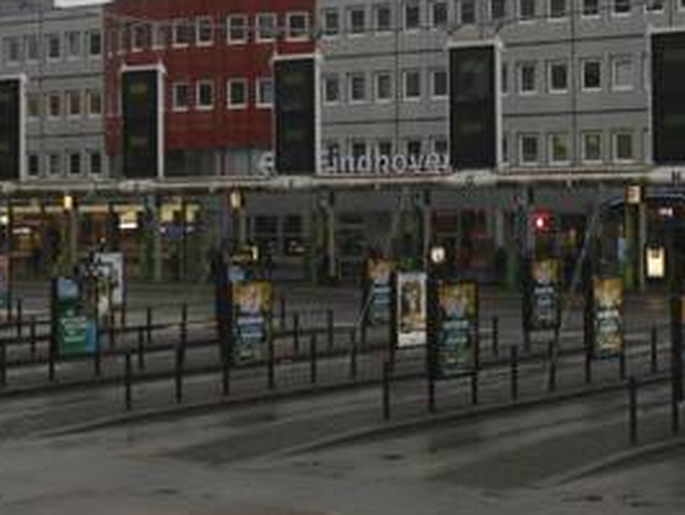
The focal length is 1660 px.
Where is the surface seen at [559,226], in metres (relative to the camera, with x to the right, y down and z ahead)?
(10.03, -1.43, 76.26)

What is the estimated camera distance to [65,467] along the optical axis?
21.4 metres

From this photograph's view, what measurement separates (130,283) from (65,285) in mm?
47138

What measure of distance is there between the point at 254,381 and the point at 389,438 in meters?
8.02

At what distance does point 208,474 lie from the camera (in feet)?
67.6

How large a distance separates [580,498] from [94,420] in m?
9.79

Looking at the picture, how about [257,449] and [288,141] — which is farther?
[288,141]

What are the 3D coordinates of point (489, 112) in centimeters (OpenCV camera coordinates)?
(350, -344, 3930)

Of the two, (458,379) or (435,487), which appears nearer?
(435,487)

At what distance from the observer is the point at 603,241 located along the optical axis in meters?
74.5

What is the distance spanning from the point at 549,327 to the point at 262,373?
936 cm

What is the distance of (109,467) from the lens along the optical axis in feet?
70.2

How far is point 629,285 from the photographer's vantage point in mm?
67491

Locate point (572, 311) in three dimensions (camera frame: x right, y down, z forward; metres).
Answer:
(7.02, 1.66, 50.37)

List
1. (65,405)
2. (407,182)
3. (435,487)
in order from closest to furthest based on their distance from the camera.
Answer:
(435,487) < (65,405) < (407,182)

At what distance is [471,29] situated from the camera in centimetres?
7860

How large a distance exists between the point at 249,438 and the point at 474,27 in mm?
57144

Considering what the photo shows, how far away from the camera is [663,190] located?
70.8 m

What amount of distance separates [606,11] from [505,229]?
11.1m

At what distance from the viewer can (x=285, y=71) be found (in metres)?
42.5

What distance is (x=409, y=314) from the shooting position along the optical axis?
32869 mm

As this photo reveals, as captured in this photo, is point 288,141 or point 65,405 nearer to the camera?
point 65,405

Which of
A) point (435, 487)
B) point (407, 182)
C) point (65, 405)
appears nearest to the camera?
point (435, 487)
